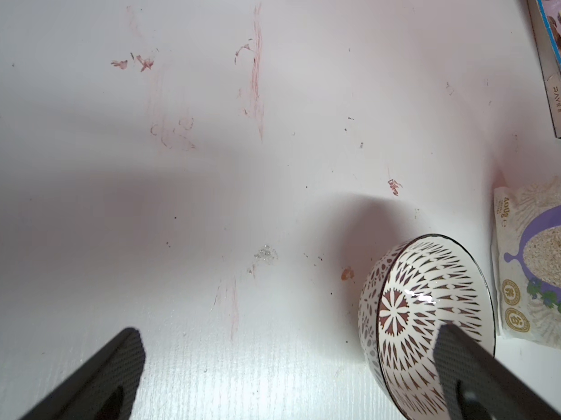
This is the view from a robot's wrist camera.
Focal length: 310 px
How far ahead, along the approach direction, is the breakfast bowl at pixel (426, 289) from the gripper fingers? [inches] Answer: Around 4.7 inches forward.
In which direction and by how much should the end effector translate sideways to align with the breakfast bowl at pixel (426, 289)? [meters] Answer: Should be 0.113 meters right.
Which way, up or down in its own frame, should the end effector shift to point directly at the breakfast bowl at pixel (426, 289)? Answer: Move down.
